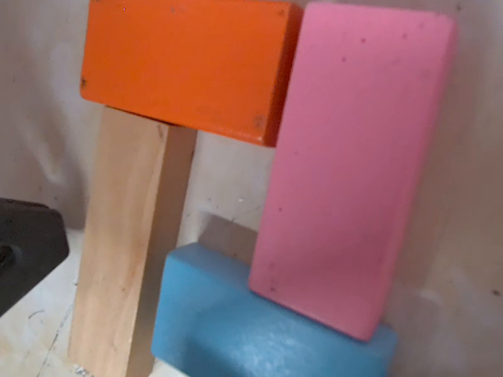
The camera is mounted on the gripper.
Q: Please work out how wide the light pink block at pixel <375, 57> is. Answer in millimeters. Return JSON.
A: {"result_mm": 29}
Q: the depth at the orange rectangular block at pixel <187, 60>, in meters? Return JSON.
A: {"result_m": 0.101}
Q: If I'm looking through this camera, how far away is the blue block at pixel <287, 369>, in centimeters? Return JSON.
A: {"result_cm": 9.5}
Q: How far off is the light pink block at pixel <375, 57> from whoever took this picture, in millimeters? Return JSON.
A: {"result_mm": 80}
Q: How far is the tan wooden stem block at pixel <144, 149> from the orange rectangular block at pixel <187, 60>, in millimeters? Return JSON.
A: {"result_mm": 25}
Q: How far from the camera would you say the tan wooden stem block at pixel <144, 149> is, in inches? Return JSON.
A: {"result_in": 4.4}
